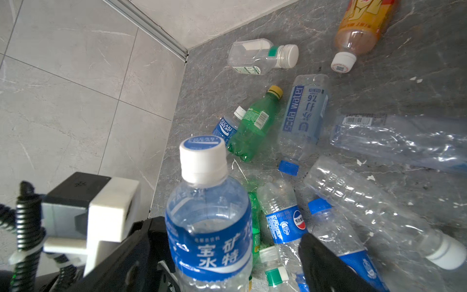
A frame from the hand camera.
A person stands in front of the camera, facing it. Which of their hands, right or left, is farther from the orange-labelled bottle at (368,14)?
(A) right
(B) left
Answer: A
Suppose the picture is mirrored left-to-right. Is the green bottle at (245,142) then to the right or left of the orange-labelled bottle at (368,14)?
(A) left
(B) right
Answer: B
If you read the image row by row starting at the top edge, which of the blue-labelled plastic bottle at (302,122) or the orange-labelled bottle at (368,14) comes up first?
(A) the orange-labelled bottle
(B) the blue-labelled plastic bottle
Answer: A
